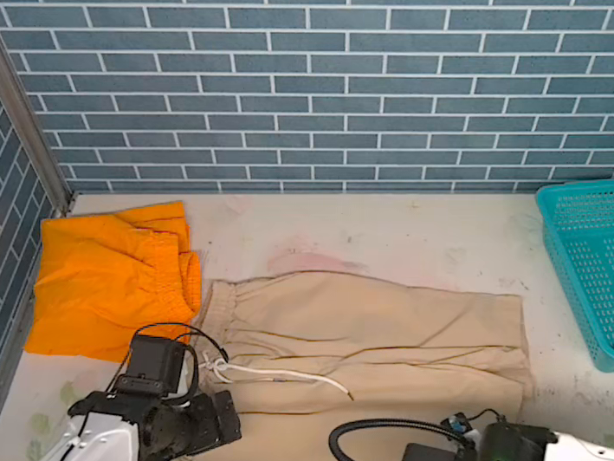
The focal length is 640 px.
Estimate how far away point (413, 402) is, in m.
0.944
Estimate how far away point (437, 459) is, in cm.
60.8
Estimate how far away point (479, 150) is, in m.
1.210
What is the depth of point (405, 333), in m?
1.031
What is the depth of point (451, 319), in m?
1.048
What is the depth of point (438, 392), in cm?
94.8
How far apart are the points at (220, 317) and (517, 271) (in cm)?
52.8
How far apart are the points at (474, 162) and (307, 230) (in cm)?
34.7
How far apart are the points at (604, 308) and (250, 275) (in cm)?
60.9
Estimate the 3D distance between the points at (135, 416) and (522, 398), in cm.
57.5
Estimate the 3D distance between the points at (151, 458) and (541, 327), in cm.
64.1
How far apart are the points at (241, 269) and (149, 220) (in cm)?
20.2
